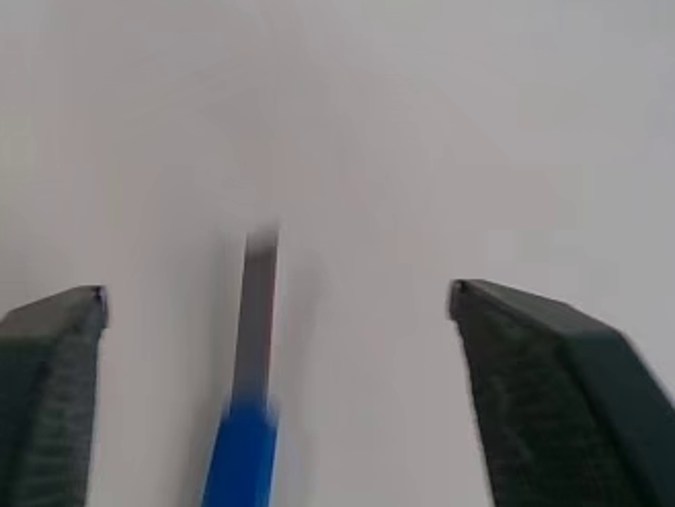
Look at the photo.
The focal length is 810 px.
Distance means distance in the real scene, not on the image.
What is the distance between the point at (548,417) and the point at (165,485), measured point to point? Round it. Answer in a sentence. The segment joining the point at (548,417) and the point at (165,485) has a length of 11 cm.
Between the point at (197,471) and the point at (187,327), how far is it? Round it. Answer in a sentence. The actual distance between the point at (187,327) and the point at (197,471) is close to 3 cm.
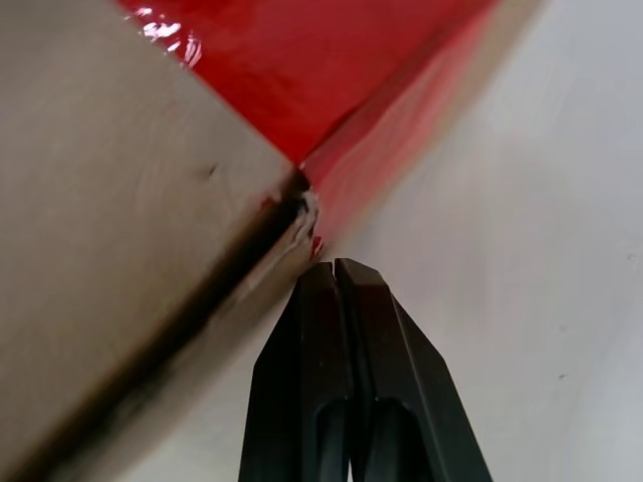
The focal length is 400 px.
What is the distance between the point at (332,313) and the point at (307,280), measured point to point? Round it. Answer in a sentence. The segment joining the point at (332,313) and the point at (307,280) has a length of 1 cm.
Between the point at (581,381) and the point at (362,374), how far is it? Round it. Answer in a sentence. The actual distance between the point at (362,374) and the point at (581,381) is close to 10 cm.
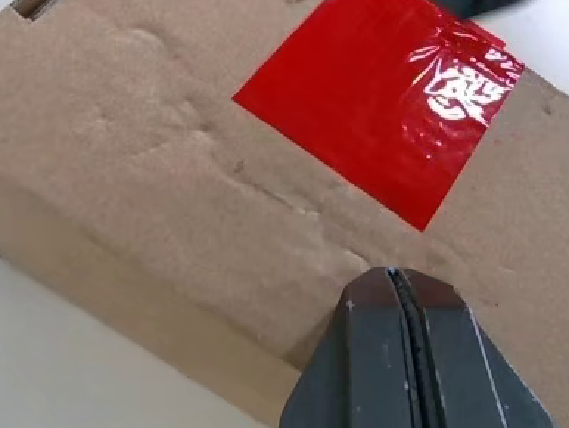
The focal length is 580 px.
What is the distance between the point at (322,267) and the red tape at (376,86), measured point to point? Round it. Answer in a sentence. The segment joining the point at (322,267) and the red tape at (376,86) has a length of 4 cm.
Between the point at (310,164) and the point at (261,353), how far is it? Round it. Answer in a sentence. The actual distance between the point at (261,353) and the point at (310,164) is close to 3 cm.
